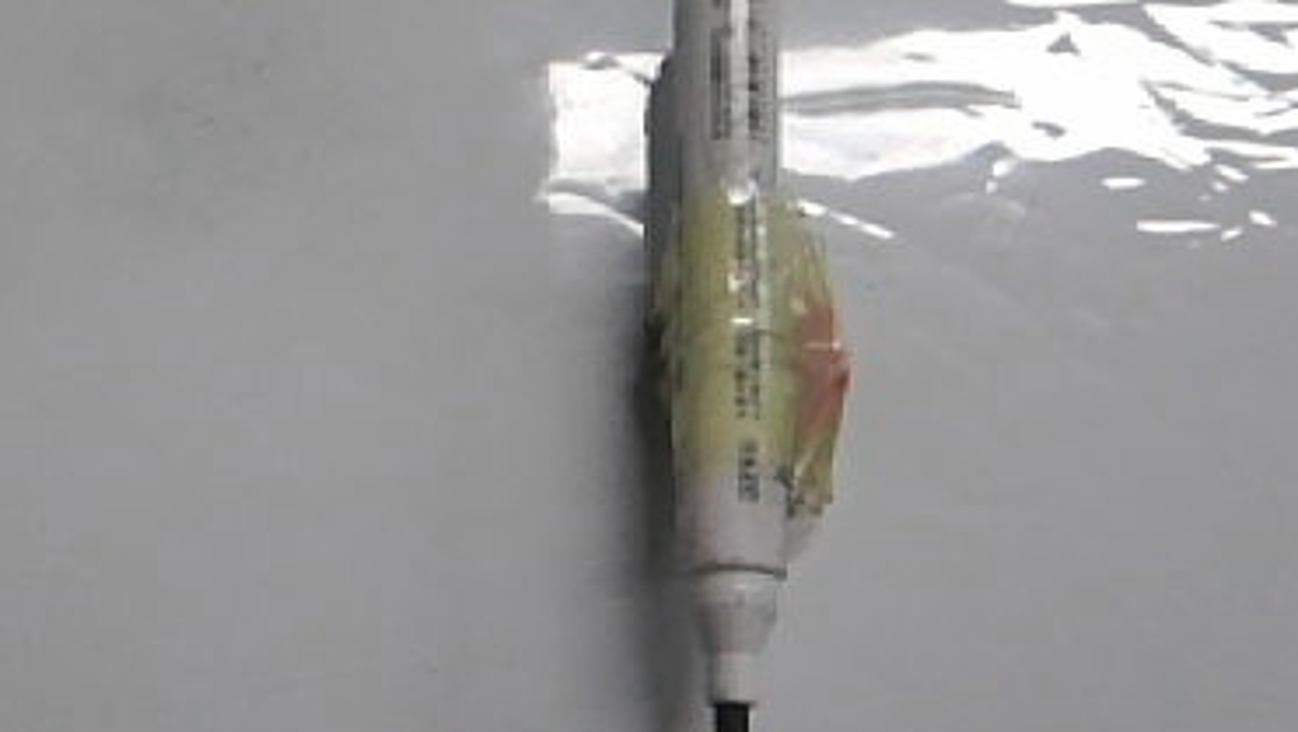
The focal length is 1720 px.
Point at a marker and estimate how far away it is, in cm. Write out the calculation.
Pixel: (753, 362)
Edges: (658, 346), (835, 324)
Span in the image = √((835 - 658)² + (346 - 324)²) = 178 px
Actual span ≈ 2.8 cm
Depth = focal length · actual span / span in the image = 1720 · 2.8 / 178 = 27.1 cm
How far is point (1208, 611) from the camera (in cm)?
28.6
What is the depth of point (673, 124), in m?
0.281
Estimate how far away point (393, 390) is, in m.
0.285
